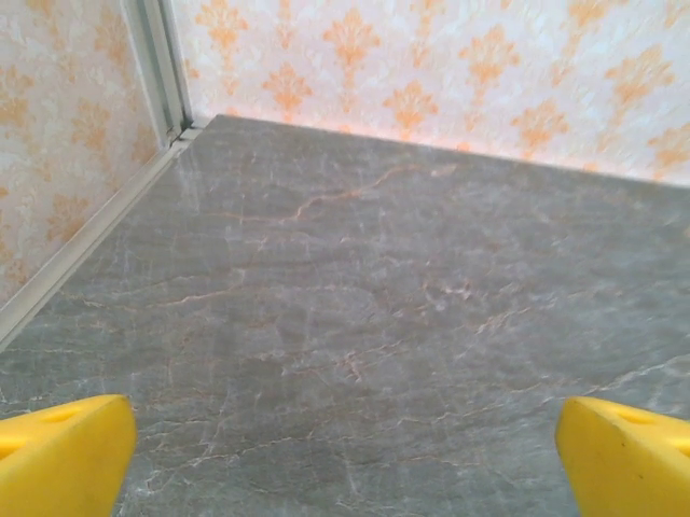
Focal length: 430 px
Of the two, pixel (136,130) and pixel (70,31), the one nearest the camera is pixel (70,31).
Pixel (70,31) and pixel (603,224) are 516 mm apart.
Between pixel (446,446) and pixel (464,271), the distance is 147 mm.
